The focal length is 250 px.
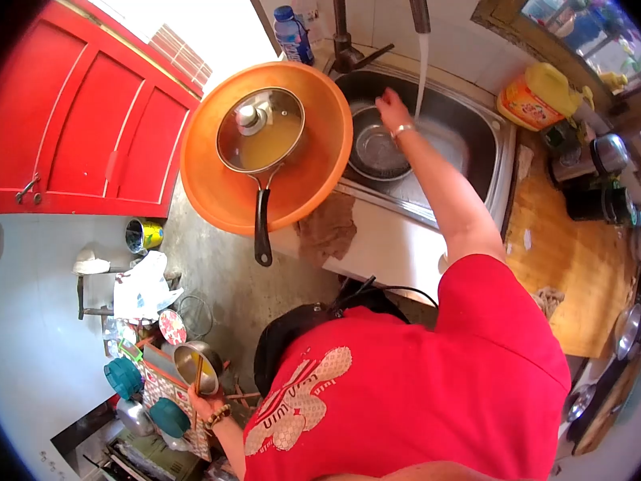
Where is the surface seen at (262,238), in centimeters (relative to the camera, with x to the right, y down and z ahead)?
(-9.8, -0.3, 40.8)

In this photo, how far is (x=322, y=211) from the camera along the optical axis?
1.744 ft

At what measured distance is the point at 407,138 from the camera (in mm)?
386

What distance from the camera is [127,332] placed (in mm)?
1128

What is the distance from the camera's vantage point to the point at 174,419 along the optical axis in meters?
0.850

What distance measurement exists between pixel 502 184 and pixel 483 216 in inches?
11.47

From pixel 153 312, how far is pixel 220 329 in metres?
0.439

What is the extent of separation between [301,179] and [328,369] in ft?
1.309

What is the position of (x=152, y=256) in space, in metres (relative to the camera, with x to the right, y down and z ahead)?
(-0.946, 0.080, 1.146)

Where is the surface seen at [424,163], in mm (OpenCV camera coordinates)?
(171, -129, 369)

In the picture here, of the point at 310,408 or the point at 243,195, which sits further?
the point at 243,195

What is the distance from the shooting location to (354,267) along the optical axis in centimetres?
53.1

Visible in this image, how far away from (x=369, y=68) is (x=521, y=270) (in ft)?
2.125

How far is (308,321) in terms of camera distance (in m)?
0.413

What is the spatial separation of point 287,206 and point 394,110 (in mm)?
305

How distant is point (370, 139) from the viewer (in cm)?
66.6

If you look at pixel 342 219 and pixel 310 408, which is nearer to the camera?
pixel 310 408

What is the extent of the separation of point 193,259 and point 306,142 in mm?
1200

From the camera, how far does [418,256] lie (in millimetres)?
504

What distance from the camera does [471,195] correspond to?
0.317 m
